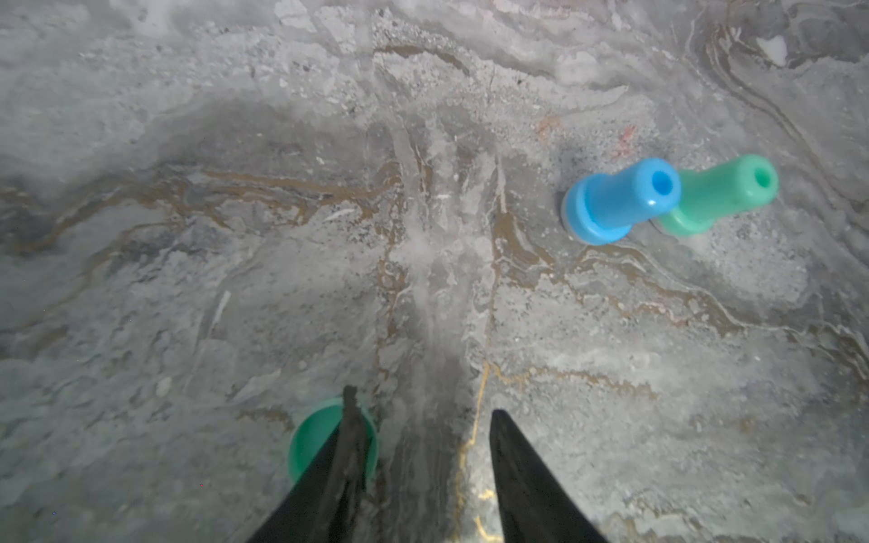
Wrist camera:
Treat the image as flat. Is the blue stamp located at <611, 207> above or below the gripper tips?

In the image, the blue stamp located at <611, 207> is above the gripper tips.

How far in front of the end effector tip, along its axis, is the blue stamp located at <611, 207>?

That'd be 4.0 cm.

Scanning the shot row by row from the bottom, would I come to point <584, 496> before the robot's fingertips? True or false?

True.

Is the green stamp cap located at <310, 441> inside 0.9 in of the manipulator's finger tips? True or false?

False

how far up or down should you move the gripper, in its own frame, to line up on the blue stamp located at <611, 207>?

The gripper should go 5.4 cm up.

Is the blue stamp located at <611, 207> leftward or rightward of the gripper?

That's right.

